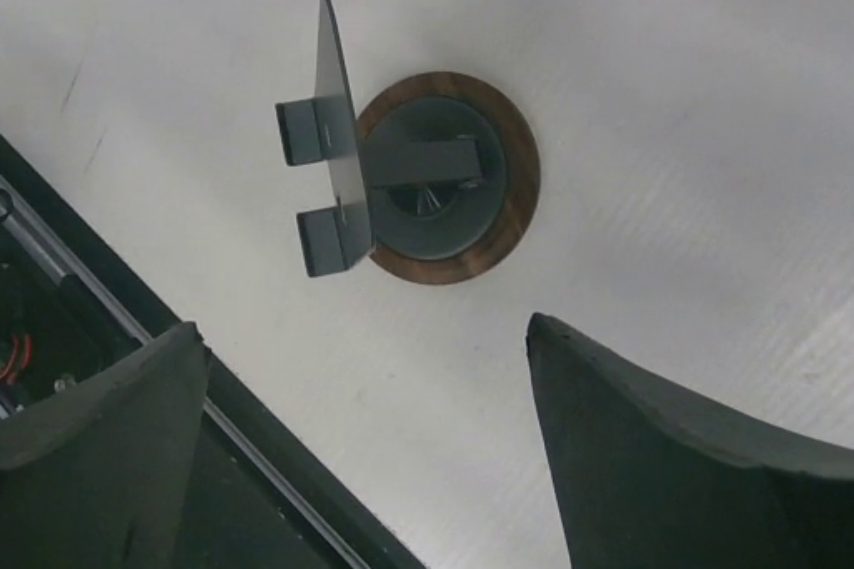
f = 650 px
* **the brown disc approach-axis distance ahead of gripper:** 14 cm
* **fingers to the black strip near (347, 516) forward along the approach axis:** 2 cm
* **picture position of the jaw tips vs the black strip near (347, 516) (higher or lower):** higher
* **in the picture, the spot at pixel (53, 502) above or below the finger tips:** below
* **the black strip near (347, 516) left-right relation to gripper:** left
